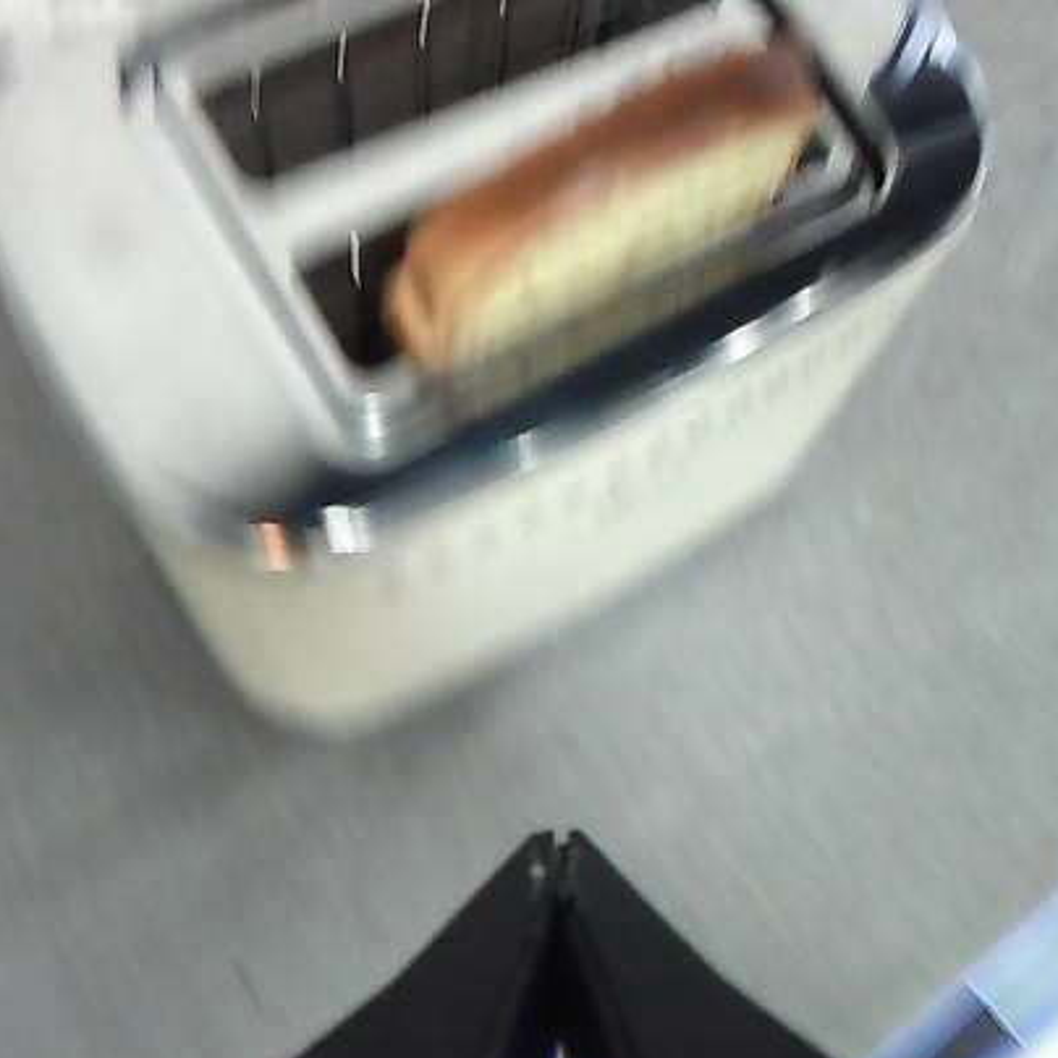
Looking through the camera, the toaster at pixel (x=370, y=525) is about 26.5 cm away.
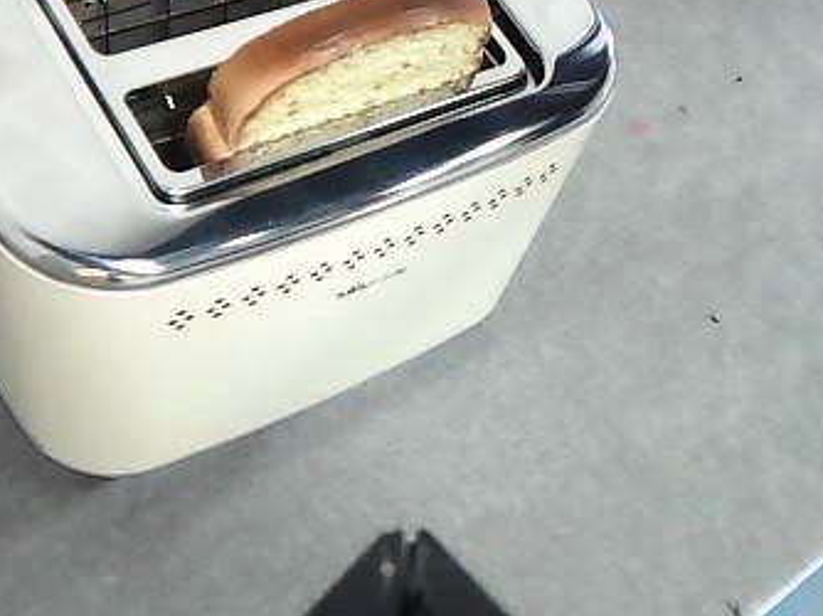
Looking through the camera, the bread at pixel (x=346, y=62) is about 35.0 cm away.
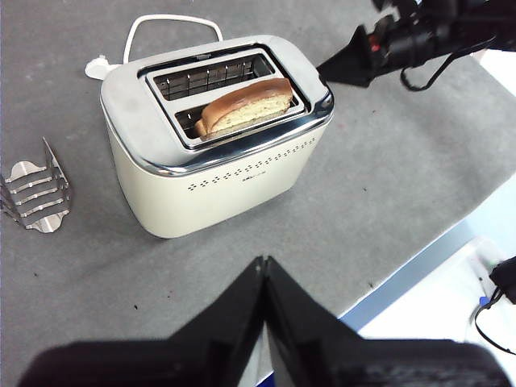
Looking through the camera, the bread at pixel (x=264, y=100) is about 36.0 cm away.
